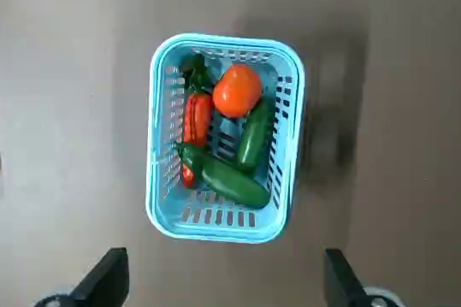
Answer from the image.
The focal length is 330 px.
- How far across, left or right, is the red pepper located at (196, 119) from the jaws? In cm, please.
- 7.6 centimetres left.
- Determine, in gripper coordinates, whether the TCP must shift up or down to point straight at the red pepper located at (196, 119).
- Up.
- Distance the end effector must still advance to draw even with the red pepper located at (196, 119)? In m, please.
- 0.398 metres.
